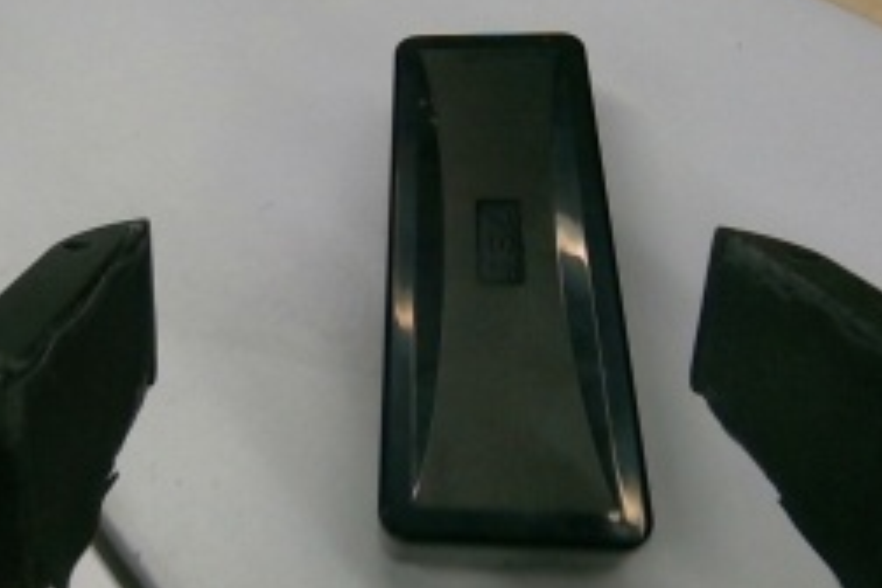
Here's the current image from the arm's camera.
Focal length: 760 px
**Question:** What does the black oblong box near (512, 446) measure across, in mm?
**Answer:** 47 mm

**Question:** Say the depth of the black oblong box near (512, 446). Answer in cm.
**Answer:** 14.3 cm

